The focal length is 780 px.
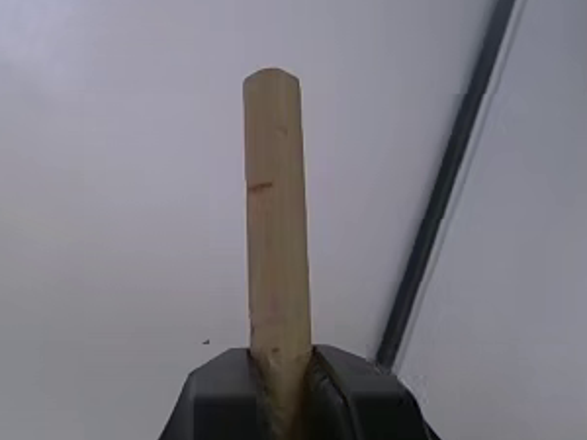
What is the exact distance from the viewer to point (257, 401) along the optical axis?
7.6cm

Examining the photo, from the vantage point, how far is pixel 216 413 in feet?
0.24

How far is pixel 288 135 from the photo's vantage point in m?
0.11

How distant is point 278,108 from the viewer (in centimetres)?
11.4

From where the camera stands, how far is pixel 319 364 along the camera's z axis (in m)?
0.09
